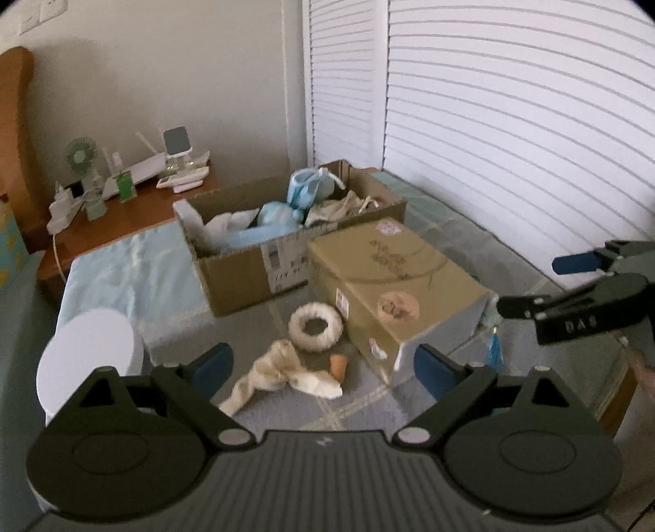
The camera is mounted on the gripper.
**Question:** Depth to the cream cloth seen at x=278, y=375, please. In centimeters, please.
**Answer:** I'd say 20.2cm.

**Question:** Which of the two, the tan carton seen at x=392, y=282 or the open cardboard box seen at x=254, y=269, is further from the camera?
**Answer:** The open cardboard box sits farther back.

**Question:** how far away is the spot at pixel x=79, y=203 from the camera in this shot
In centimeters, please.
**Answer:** The spot at pixel x=79, y=203 sits about 60.6cm away.

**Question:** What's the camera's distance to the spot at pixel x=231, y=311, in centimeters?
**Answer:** Depth: 27.6cm.

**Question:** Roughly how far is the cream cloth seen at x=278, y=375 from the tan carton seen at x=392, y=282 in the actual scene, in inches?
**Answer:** Around 4.2in.

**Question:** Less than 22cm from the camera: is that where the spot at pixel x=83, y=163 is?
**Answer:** No.

